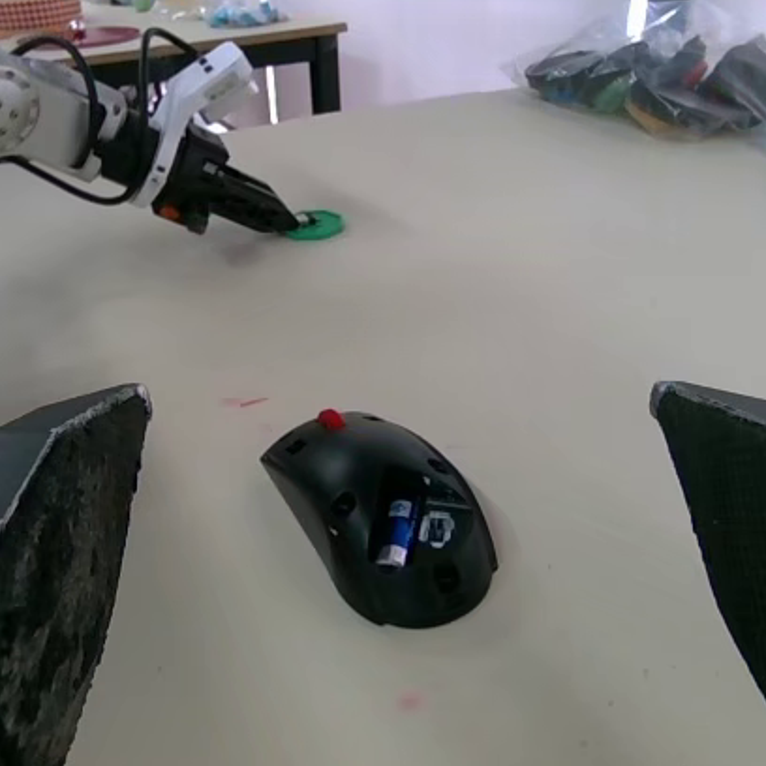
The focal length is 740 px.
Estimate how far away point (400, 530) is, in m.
0.252
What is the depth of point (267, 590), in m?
0.263
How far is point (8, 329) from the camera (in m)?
0.433
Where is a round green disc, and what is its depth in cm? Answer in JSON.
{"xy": [323, 226], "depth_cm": 53.9}
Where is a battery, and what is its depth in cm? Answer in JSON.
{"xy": [402, 517], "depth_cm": 25.5}
